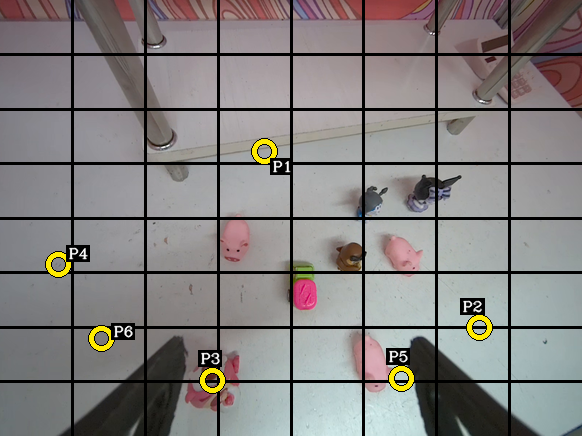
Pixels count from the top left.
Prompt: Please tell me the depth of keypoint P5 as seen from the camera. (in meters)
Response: 0.26

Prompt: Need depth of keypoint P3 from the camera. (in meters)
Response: 0.19

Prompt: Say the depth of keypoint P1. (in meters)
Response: 0.36

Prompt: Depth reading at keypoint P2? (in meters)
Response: 0.29

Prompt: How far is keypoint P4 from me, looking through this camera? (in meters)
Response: 0.27

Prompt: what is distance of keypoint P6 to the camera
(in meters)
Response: 0.25

